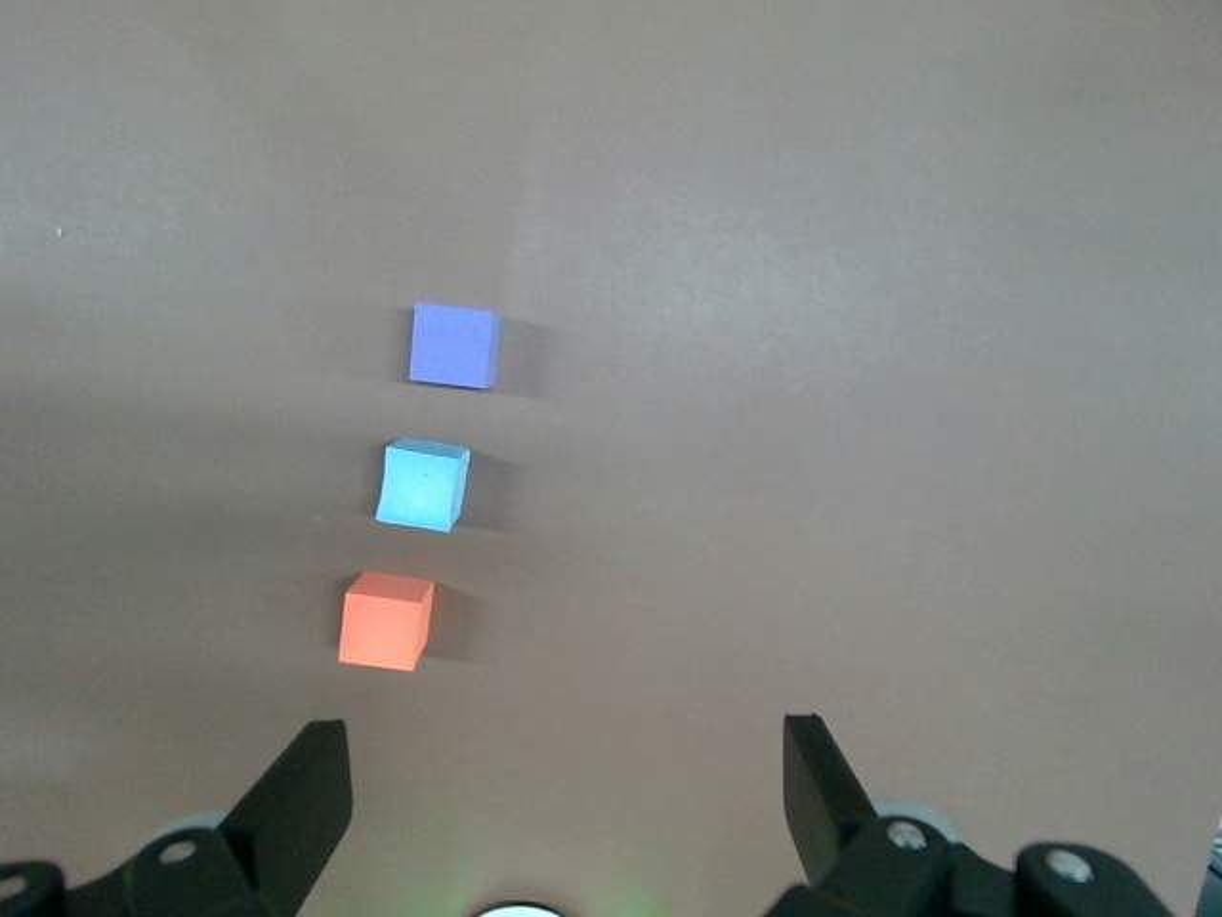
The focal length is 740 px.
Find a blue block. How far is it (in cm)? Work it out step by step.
Location: (426, 472)
Edges: (417, 525), (429, 442)
Size in the image = sqrt((429 - 417)^2 + (525 - 442)^2) = 84 px
Physical size: about 6.8 cm
Distance = focal length * physical size / size in the image = 740 * 6.8 / 84 = 59.9 cm
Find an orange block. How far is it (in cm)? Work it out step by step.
Location: (388, 610)
Edges: (379, 665), (392, 575)
Size in the image = sqrt((392 - 379)^2 + (665 - 575)^2) = 91 px
Physical size: about 7.8 cm
Distance = focal length * physical size / size in the image = 740 * 7.8 / 91 = 63.4 cm
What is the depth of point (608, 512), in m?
0.654
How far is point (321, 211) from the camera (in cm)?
60.4
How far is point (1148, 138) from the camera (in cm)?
61.5
